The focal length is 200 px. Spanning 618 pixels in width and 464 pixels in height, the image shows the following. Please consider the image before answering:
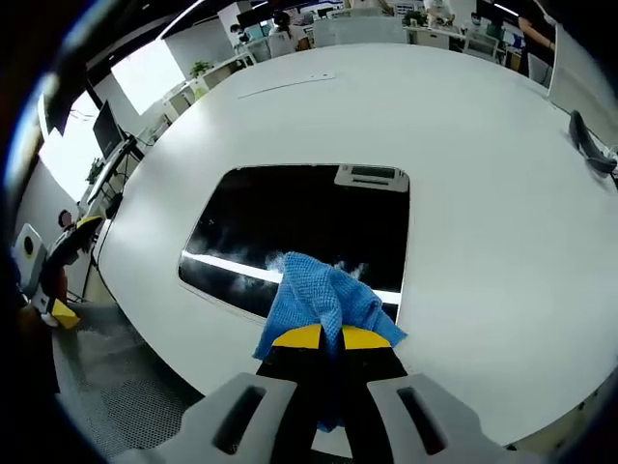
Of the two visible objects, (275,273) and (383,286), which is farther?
(275,273)

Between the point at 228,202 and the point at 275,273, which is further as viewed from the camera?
the point at 228,202

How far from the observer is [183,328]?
6.27 inches

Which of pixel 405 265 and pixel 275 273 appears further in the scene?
pixel 275 273

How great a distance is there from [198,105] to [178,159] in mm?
507

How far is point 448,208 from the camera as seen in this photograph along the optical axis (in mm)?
156

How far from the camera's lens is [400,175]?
0.177 m

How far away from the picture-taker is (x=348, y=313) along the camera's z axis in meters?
0.111

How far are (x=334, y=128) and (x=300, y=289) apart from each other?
0.224 m

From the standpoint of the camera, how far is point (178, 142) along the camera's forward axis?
0.430m

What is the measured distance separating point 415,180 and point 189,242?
0.257m

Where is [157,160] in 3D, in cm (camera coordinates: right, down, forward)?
(-47.3, -21.7, 42.2)

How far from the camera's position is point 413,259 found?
143mm

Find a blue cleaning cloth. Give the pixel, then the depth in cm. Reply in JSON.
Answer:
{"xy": [326, 295], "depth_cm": 10.8}

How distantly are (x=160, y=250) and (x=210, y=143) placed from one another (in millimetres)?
234

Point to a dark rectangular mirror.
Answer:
[309,232]

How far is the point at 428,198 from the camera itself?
16.5 centimetres

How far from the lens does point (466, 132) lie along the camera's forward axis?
0.197 meters

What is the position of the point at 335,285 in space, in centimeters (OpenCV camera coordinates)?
(0.9, 2.9, 11.4)
